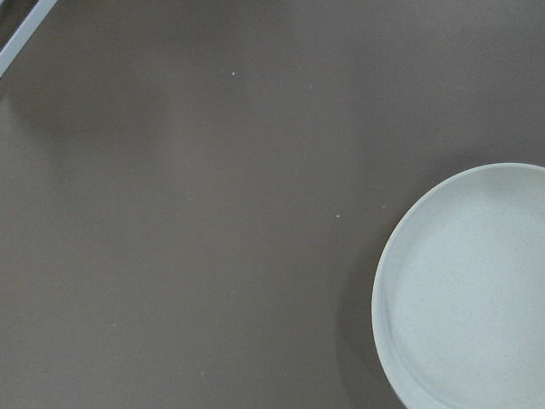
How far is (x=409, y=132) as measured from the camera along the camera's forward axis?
0.325m

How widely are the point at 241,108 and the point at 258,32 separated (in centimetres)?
6.0

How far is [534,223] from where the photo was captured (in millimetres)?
318

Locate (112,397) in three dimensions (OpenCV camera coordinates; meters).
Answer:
(-0.115, 0.139, 0.299)

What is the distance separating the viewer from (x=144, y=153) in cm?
31.2

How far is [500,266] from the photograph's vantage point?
31.7 cm

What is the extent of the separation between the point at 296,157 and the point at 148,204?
11.6 centimetres

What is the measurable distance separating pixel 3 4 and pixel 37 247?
0.595 ft

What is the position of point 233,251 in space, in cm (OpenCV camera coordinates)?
(-2.9, 3.5, 31.1)

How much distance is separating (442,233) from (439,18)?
16.8 centimetres

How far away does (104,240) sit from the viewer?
306mm

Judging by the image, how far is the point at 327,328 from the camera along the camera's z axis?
312 mm

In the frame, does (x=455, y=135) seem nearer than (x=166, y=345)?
No

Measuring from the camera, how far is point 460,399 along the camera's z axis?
305 mm

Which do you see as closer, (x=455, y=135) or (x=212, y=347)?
(x=212, y=347)

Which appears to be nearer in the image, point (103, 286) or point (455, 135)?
point (103, 286)

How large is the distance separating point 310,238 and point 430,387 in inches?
5.45

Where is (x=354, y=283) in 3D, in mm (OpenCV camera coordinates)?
(61, 59, 315)

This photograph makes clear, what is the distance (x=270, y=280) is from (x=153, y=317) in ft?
0.292

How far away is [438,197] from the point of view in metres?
0.303

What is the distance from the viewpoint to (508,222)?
0.318 meters
